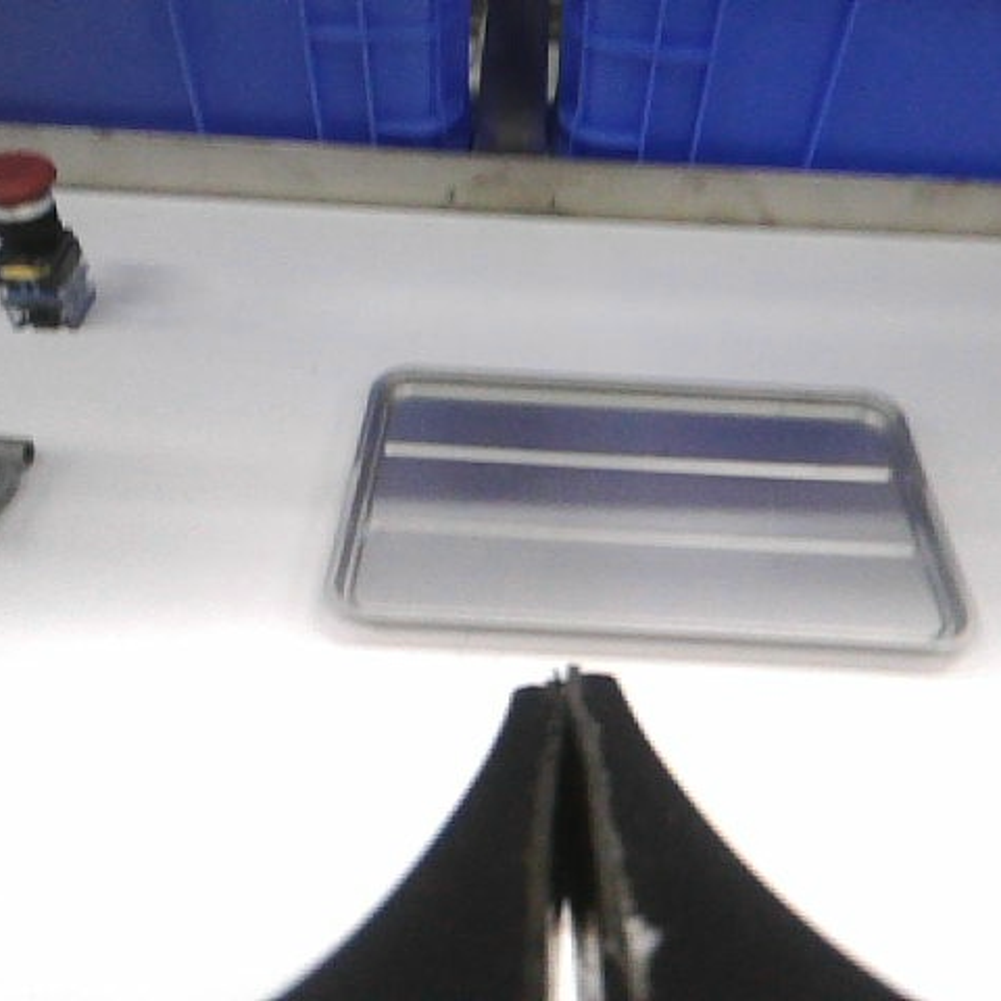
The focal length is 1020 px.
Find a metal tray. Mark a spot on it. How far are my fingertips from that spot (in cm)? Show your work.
Where the fingertips would meet: pixel (574, 758), depth: about 11.7 cm
Metal tray: pixel (547, 505), depth: about 41.4 cm
Ahead = object depth - fingertip depth = 41.4 - 11.7 = 29.7 cm
Right of the fingertips: about -0.3 cm
Down from the fingertips: about -2.0 cm
Straight-line distance = sqrt(ahead^2 + right^2 + down^2) = sqrt(29.7^2 + (-0.3)^2 + (-2.0)^2) = 29.8 cm
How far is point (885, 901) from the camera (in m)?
0.310
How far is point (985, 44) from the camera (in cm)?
51.0
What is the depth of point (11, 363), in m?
0.463
